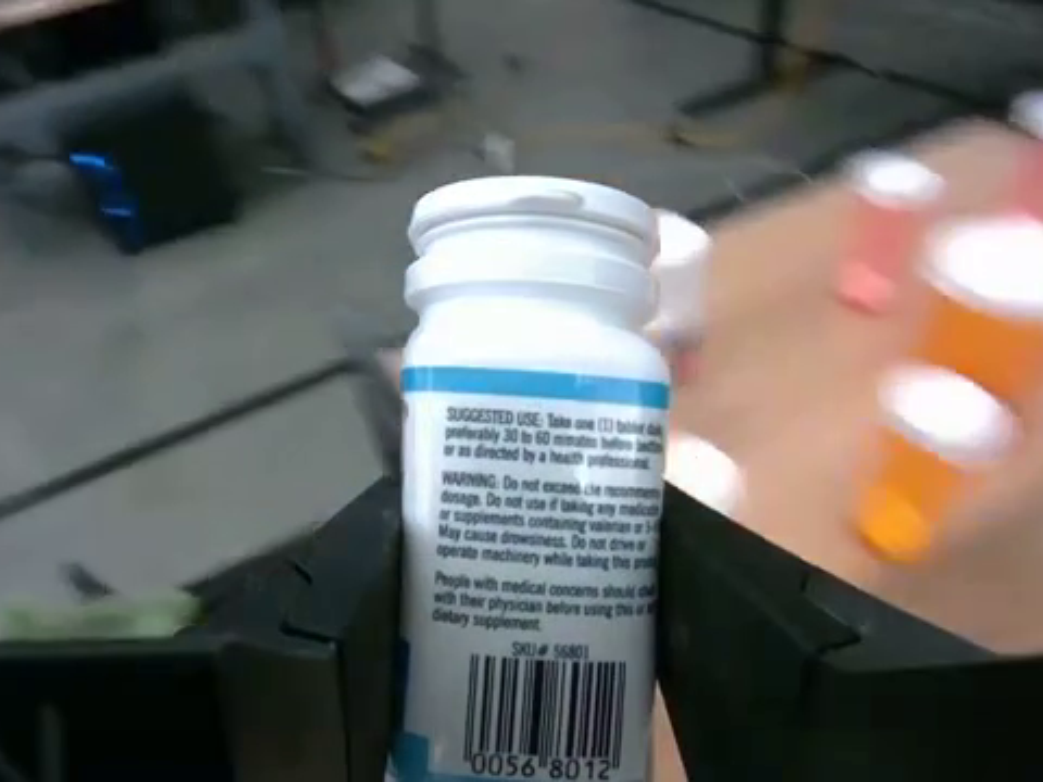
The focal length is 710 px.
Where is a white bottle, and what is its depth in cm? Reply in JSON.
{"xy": [535, 372], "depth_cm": 8.7}
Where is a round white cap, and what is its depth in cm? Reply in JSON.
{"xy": [1009, 263], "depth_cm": 22.9}
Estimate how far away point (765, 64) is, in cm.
278.4
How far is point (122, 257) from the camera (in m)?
2.503
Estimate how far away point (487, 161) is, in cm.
256.4
